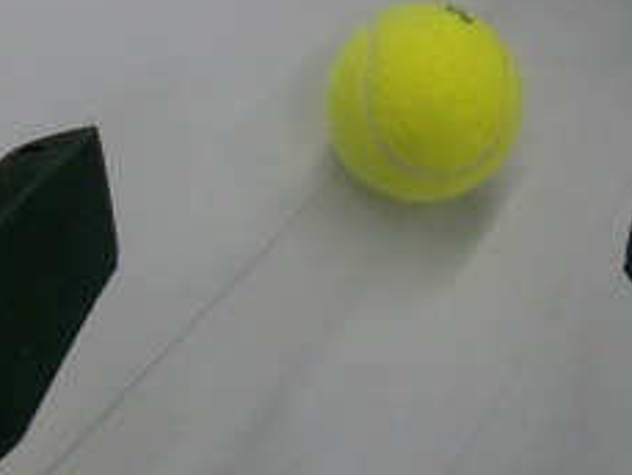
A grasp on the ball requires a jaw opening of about 6.2 cm.
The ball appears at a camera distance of 17.7 cm.
